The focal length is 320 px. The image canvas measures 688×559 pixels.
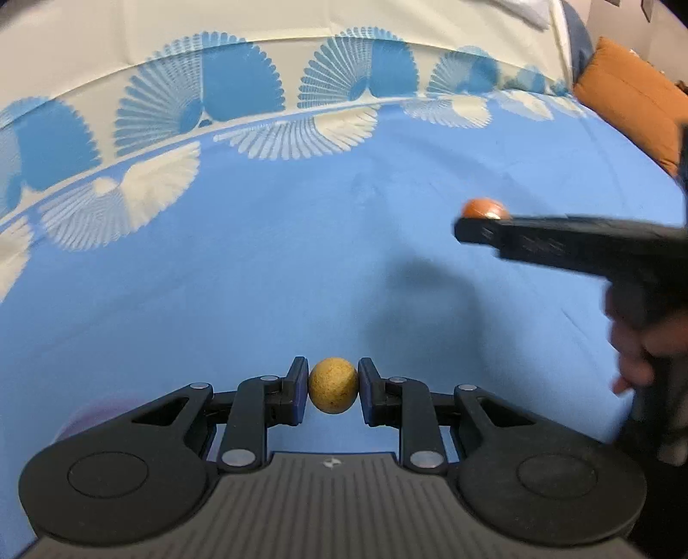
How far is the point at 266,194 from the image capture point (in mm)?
357

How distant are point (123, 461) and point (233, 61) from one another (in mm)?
505

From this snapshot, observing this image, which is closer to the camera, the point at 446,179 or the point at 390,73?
the point at 446,179

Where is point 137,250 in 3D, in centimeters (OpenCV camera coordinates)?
(-21.9, -4.1, 30.4)

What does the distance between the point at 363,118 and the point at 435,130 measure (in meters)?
0.122

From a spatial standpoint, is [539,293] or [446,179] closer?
[539,293]

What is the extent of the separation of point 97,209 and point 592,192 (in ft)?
2.530

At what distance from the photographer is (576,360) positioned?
0.750 ft

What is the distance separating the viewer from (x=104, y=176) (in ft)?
1.177

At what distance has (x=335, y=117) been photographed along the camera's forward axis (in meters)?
0.473

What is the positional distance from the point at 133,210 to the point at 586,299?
0.546 meters

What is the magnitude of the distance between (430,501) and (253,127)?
19.87 inches

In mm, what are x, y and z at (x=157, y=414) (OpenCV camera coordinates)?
(-51, 37, 77)

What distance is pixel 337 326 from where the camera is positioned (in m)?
0.258

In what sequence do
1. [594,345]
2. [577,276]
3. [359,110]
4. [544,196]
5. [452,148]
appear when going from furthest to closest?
[359,110] → [452,148] → [544,196] → [577,276] → [594,345]

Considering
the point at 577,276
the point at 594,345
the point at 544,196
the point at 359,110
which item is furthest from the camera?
the point at 359,110

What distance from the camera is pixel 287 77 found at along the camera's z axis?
1.417 feet

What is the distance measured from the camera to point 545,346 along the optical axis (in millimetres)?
239

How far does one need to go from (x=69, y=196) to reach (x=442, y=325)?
0.514 meters

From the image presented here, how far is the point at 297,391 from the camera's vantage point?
4.08 inches

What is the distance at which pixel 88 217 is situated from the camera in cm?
33.2

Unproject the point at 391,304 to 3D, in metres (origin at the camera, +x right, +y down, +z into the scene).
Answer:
(0.049, 0.015, 0.271)

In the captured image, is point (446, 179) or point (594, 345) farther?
point (446, 179)
